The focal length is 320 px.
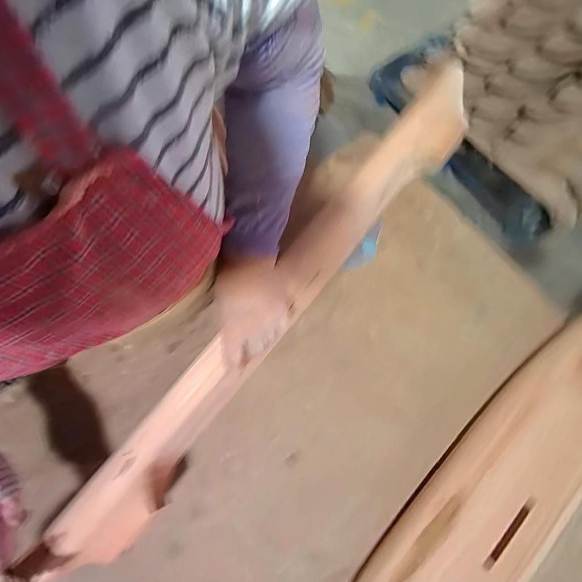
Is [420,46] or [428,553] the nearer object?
[428,553]

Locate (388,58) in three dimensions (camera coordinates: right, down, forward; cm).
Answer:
(44.0, -106.9, 150.7)

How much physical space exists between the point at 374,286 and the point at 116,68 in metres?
0.475

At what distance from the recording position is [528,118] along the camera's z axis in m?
1.194

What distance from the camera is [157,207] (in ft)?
0.551

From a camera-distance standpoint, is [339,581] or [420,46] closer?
[339,581]

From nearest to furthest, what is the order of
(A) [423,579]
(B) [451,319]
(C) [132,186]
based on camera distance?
(C) [132,186] < (A) [423,579] < (B) [451,319]

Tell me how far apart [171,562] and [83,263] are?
48.6cm

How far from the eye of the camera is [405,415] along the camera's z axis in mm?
490

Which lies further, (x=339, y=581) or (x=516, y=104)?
(x=516, y=104)

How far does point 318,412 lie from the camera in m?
0.500

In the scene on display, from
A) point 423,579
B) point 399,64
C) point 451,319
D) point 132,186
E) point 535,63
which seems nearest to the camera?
point 132,186

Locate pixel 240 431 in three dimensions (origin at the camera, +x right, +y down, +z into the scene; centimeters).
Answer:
(-7.8, 21.1, 48.1)

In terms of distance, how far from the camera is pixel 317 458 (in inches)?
18.88

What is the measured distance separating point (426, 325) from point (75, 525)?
20.34 inches

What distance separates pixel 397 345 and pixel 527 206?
120.7 centimetres

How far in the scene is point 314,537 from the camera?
435mm

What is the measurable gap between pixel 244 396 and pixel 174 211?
380mm

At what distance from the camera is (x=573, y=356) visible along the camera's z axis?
1.539 feet

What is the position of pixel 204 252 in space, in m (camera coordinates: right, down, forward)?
(-0.063, -0.028, 0.227)

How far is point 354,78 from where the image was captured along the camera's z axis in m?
1.590

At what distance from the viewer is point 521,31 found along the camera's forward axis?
1.070 meters

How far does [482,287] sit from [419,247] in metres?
0.111
